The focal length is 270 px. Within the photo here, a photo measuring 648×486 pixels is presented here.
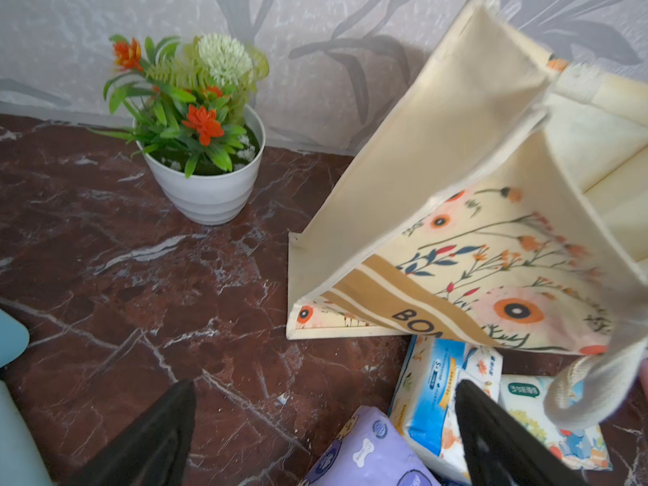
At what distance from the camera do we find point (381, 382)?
34.1 cm

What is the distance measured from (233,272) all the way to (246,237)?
0.052 meters

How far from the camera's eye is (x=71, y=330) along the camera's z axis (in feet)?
0.914

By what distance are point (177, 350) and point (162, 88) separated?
23.8 cm

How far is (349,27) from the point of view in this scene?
36.8 cm

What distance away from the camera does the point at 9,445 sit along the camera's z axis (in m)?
0.215

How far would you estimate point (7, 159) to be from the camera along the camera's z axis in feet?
1.100

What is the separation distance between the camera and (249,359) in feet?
1.023

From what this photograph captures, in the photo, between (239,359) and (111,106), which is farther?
(239,359)

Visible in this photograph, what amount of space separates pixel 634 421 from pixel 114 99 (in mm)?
776

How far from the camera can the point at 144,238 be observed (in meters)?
0.339

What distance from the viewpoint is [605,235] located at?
0.358 ft

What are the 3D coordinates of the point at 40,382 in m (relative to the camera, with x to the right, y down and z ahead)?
(-0.262, 0.120, 0.255)

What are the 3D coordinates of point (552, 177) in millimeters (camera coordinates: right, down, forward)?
(95, -26, 112)

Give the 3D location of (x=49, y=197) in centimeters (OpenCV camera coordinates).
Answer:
(-32.8, -5.1, 32.9)

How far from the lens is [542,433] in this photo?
0.304 m

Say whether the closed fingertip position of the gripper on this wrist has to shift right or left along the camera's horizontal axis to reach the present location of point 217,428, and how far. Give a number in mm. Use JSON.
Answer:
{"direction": "left", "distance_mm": 108}

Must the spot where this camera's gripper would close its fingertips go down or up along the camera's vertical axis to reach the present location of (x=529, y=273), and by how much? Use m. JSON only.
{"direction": "up", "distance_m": 0.032}

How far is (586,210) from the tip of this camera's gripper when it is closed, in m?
0.122

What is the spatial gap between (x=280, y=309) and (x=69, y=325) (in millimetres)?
215

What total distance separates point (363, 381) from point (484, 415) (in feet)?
0.928

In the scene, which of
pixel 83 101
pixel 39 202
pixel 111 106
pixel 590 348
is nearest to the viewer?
pixel 590 348

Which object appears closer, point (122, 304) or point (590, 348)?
point (590, 348)

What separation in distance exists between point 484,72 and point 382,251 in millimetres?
122

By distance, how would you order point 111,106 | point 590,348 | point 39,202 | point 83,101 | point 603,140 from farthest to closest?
point 83,101 → point 39,202 → point 603,140 → point 111,106 → point 590,348

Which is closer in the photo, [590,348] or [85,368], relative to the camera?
[590,348]

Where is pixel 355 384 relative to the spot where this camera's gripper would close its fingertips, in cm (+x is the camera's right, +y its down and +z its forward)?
(3.7, 11.1, 23.6)
